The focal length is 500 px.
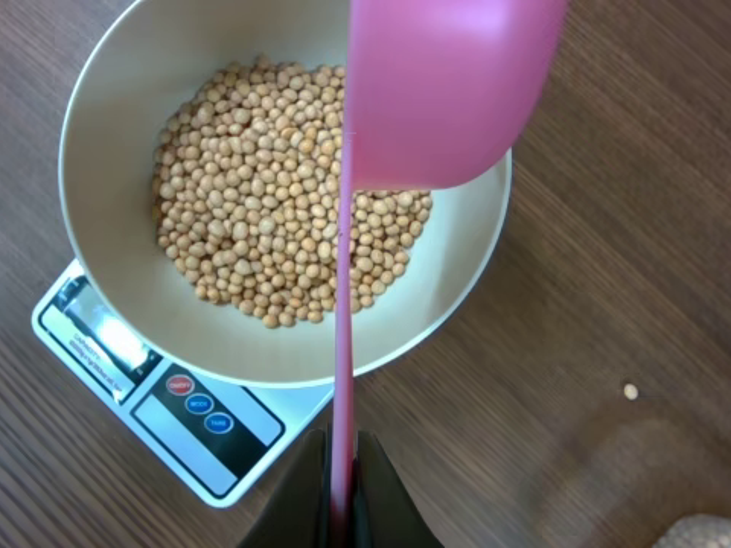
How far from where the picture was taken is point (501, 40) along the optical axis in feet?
0.350

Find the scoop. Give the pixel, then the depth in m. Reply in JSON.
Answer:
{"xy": [446, 84], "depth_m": 0.114}

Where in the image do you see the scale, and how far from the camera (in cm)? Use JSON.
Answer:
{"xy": [189, 411], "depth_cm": 25.4}

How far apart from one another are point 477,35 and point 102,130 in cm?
15.7

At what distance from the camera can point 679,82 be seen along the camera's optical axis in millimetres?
292

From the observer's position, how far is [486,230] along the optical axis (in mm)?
184

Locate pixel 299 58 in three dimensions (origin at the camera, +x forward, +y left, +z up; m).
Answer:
(0.236, 0.032, 0.104)

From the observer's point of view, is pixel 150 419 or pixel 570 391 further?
pixel 570 391

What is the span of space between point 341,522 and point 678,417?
273 mm

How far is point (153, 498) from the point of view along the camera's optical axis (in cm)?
26.7

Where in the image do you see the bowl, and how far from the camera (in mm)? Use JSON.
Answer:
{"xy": [110, 198], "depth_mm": 200}

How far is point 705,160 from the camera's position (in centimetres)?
28.9

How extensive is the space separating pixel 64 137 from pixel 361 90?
12.9cm

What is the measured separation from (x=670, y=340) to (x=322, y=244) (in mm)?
202

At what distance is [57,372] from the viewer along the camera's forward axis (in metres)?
0.271

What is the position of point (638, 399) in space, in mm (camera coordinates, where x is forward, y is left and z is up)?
(276, -150, -69)

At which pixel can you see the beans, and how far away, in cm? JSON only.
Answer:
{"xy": [265, 198], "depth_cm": 22.0}

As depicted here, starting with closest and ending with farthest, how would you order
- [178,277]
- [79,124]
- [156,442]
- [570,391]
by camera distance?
[79,124], [178,277], [156,442], [570,391]

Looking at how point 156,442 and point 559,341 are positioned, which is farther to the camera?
point 559,341

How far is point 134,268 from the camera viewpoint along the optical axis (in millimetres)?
199

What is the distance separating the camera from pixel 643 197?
286 mm
